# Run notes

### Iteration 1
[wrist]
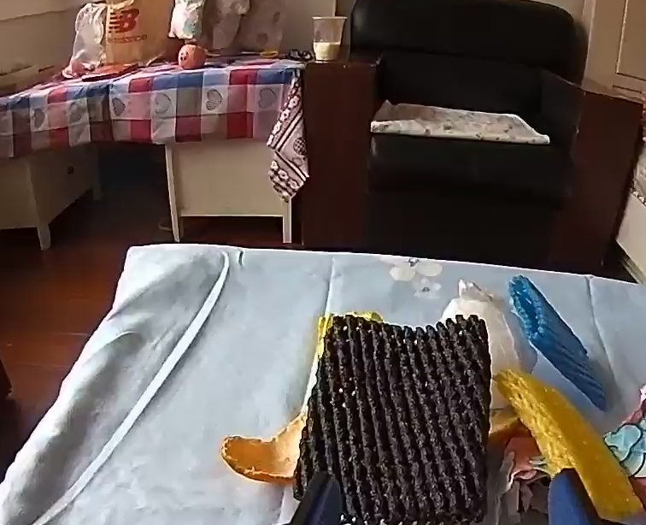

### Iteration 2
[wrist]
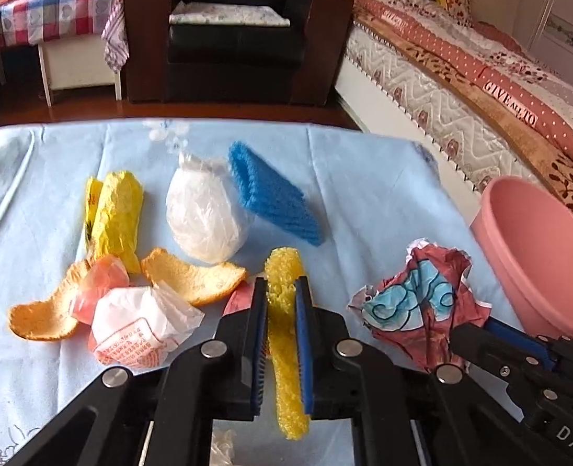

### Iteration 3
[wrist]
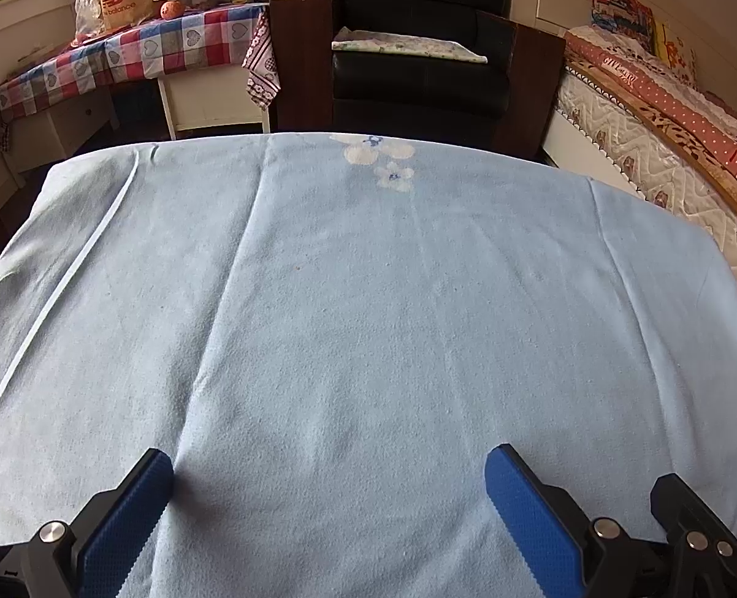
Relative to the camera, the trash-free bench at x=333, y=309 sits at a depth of 15 centimeters.
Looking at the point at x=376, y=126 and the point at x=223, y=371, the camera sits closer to the point at x=223, y=371.
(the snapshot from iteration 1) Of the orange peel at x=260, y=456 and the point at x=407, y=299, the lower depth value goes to the orange peel at x=260, y=456.
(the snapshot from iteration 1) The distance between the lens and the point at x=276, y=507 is 24 centimeters.
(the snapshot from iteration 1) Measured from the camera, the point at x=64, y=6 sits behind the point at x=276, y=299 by 158 centimeters.
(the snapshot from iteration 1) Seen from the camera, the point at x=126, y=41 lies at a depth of 162 centimeters.
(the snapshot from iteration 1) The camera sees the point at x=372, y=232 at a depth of 149 centimeters.
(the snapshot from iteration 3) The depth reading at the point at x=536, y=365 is 14 centimeters.
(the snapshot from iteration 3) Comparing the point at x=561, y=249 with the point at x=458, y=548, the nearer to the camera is the point at x=458, y=548.
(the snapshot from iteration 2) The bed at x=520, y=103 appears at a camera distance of 59 centimeters.
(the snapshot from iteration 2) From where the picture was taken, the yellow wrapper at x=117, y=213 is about 21 centimeters away.
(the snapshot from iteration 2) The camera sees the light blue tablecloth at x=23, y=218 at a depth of 21 centimeters.
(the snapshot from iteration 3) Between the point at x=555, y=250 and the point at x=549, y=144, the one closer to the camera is the point at x=555, y=250.
